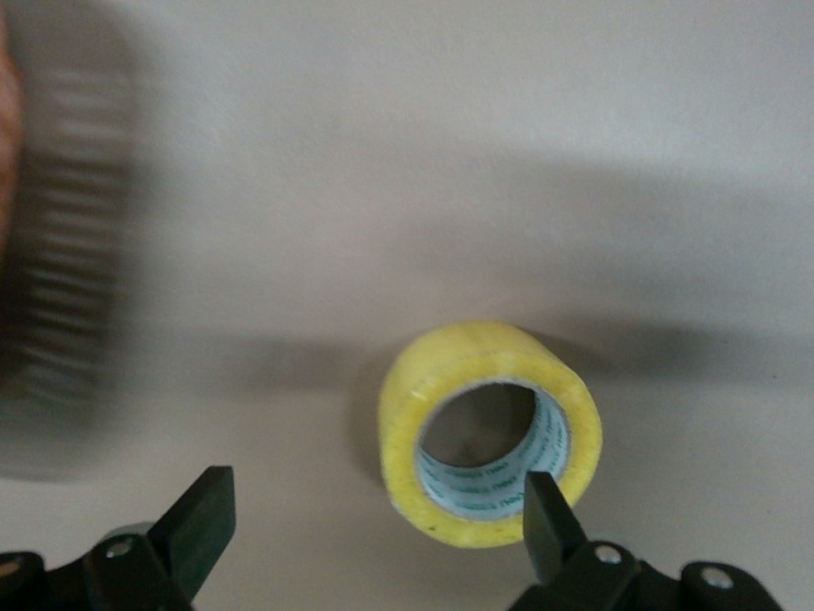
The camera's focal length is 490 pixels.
Is the tape at (464, 505) on the gripper's right or left side? Reply in plain English. -> I'd say right.
Say whether I should move up or down, in my camera's view, to point at the tape at (464, 505). Reply in plain English. -> Needs to go down.
